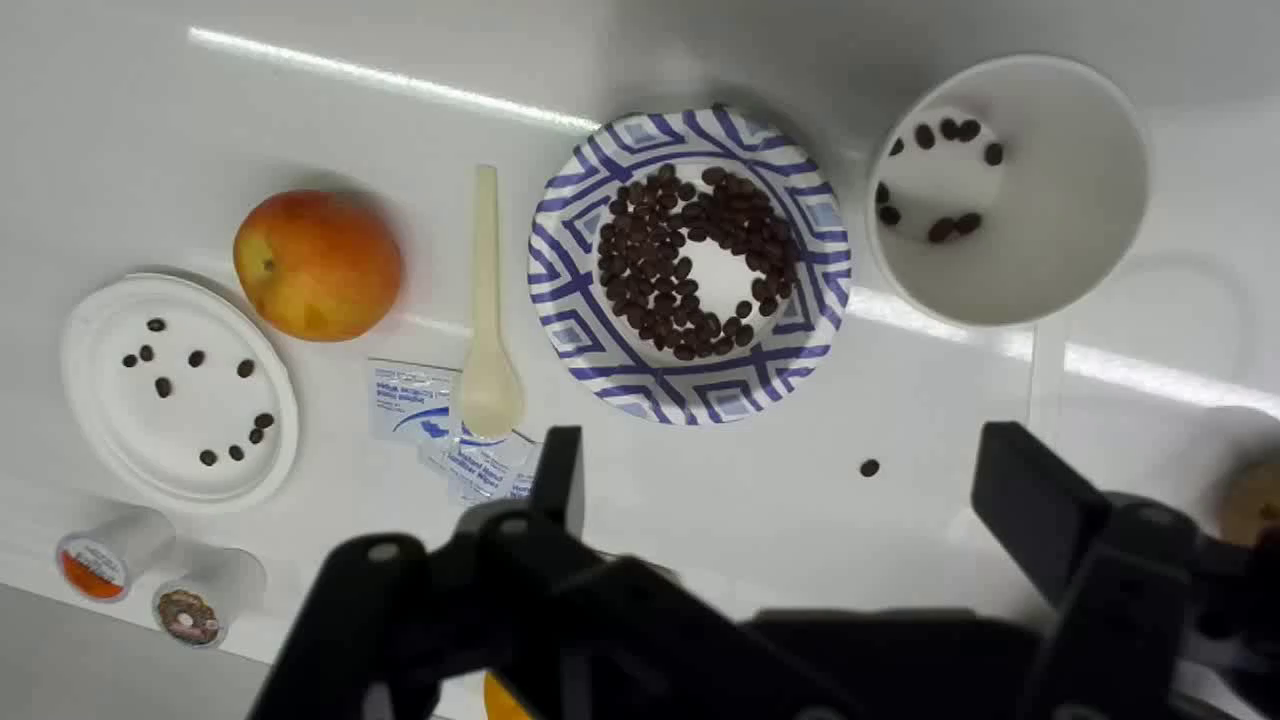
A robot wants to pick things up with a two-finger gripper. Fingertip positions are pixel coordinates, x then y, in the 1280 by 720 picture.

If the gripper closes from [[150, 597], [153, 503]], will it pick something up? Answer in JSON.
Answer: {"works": true}

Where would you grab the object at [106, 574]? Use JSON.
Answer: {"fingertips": [[91, 500], [168, 585]]}

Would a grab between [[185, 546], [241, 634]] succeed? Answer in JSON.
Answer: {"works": true}

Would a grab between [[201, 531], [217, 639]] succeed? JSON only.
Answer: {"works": true}

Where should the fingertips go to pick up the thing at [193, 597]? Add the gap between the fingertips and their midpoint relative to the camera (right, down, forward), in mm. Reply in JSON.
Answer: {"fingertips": [[178, 549], [260, 626]], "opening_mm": 70, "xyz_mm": [-269, 142, 464]}

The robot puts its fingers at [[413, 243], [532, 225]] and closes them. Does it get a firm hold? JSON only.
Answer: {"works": false, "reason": "finger_hits_object"}

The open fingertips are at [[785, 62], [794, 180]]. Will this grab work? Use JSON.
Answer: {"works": false, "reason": "finger_hits_object"}

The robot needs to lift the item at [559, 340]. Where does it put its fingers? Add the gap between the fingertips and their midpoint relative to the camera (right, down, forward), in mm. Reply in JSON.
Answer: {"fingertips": [[756, 299], [845, 342]], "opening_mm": 50, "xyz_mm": [78, -22, 366]}

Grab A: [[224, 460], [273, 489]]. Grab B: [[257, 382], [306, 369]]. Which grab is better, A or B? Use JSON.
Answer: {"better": "B", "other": "too_narrow"}

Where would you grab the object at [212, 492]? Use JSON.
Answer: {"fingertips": [[240, 415], [334, 467]]}

